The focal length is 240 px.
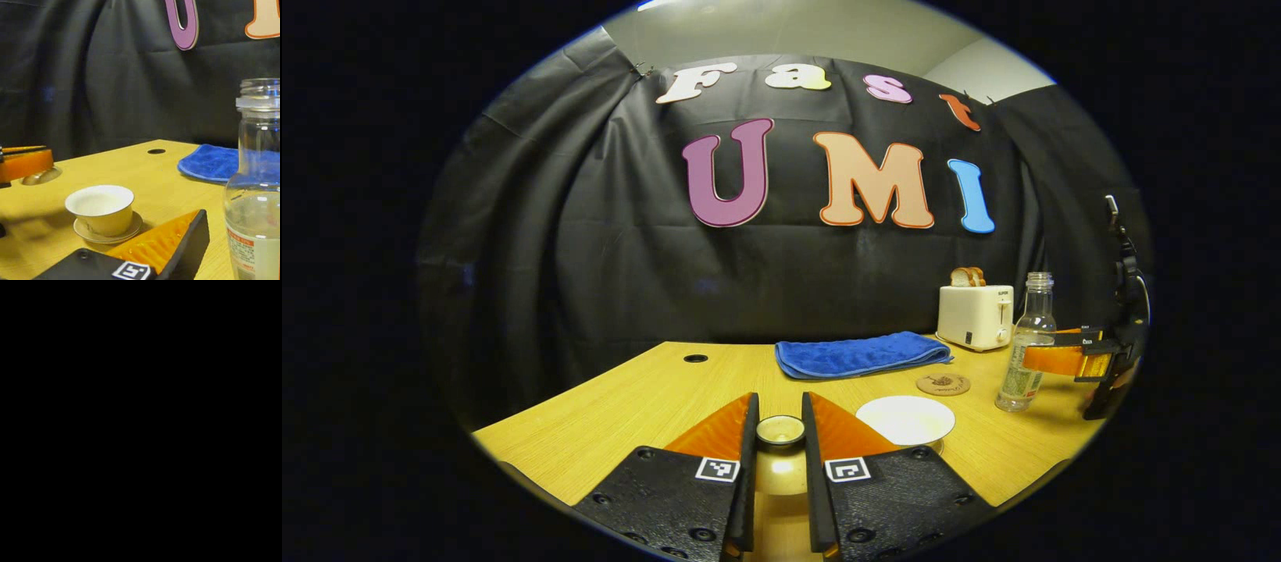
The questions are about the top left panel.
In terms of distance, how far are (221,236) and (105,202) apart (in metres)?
0.15

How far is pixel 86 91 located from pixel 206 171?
37.59 inches

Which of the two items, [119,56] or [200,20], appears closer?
[200,20]

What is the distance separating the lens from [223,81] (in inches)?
24.40

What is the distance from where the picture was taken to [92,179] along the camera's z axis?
558 millimetres

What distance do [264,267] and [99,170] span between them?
547 mm

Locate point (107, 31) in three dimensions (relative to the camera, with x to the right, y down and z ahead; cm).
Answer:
(-23.5, -60.4, 111.4)

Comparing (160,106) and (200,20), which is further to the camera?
(160,106)

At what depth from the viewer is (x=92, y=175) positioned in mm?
589

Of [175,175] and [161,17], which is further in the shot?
[161,17]

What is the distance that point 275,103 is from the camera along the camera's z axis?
0.10 meters

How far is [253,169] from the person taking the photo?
0.11m

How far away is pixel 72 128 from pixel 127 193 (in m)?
0.95

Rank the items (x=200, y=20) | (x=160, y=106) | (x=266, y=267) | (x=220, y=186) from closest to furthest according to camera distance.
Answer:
(x=266, y=267)
(x=220, y=186)
(x=200, y=20)
(x=160, y=106)

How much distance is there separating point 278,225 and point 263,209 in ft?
0.04

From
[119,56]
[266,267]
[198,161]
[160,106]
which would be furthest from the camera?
[119,56]

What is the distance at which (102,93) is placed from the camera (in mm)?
1203

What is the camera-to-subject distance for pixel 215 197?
0.36m

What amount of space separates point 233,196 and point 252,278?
7.1 cm

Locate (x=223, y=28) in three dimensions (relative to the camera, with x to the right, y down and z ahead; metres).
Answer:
(0.212, -0.364, 0.568)

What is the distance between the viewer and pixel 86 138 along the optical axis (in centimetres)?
123.4

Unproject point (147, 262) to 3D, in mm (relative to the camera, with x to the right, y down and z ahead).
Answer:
(-5, 66, 101)

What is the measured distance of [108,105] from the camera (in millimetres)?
1184
